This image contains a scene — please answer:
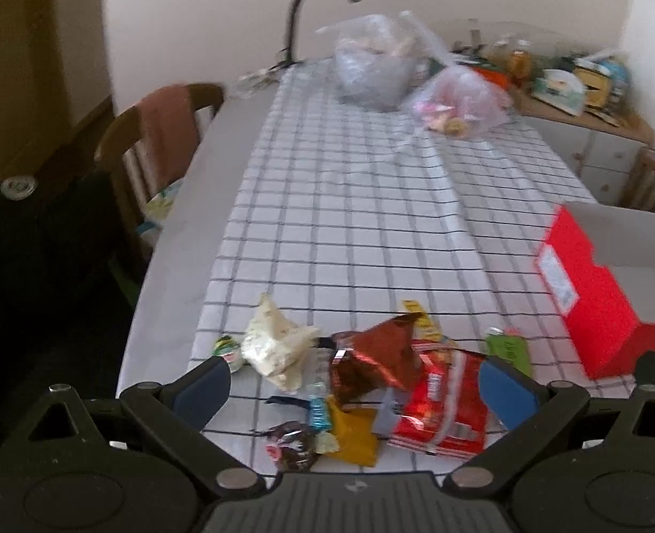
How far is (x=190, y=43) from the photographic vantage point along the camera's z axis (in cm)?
107.0

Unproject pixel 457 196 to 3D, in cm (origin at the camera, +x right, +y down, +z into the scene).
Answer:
(21.1, -11.4, 62.0)

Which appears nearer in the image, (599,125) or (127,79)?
(599,125)

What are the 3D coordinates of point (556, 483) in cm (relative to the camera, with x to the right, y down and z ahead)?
(3.7, 3.6, 5.1)

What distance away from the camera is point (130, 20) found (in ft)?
3.240

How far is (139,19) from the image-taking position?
99.2cm

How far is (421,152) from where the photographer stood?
0.734 meters

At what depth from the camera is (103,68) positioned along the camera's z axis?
241.3 centimetres

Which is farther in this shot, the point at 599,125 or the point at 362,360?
the point at 599,125

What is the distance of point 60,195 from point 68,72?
2.156 meters

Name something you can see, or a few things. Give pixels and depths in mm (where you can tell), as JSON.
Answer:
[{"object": "empty red box", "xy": [600, 314], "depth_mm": 364}, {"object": "yellow sachet", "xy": [354, 435], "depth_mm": 311}, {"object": "green bar", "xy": [509, 349]}, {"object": "brown foil pouch", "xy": [375, 360], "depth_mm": 327}, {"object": "dark bag", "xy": [28, 255], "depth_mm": 552}, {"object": "cream wrapper", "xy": [274, 344], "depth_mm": 358}]

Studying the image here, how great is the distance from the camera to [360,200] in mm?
603

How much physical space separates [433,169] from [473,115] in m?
0.210

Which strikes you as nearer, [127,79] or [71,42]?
[127,79]

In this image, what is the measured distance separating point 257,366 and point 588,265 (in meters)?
0.379

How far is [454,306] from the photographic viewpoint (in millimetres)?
455

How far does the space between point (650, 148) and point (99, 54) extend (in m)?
3.277

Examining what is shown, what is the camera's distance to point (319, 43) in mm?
1109
